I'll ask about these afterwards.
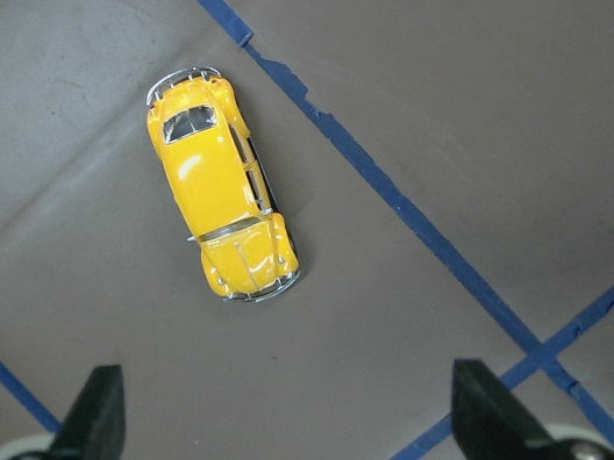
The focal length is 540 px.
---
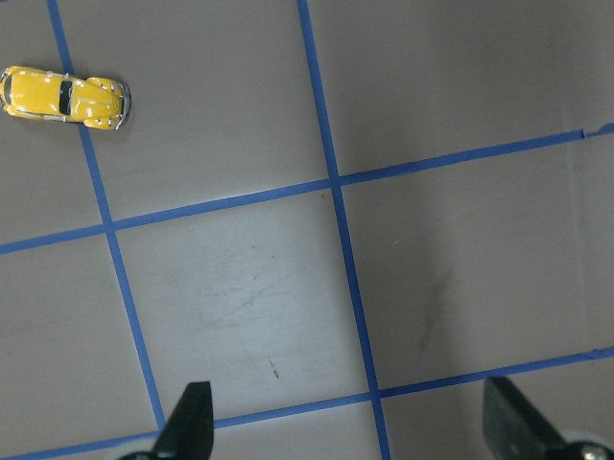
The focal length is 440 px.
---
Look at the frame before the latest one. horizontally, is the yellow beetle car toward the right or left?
Left

